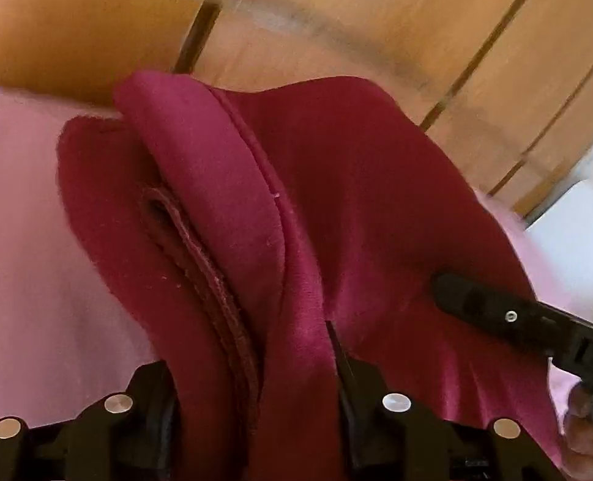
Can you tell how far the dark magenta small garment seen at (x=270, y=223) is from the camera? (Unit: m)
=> Approximately 0.126 metres
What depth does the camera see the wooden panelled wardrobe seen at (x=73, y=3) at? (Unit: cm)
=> Approximately 24.7 centimetres
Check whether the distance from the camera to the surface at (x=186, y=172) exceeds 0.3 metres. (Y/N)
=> N
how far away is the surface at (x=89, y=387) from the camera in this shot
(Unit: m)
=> Approximately 0.165 metres
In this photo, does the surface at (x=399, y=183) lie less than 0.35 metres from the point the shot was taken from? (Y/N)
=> Y
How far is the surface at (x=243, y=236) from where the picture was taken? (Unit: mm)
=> Approximately 122 millimetres
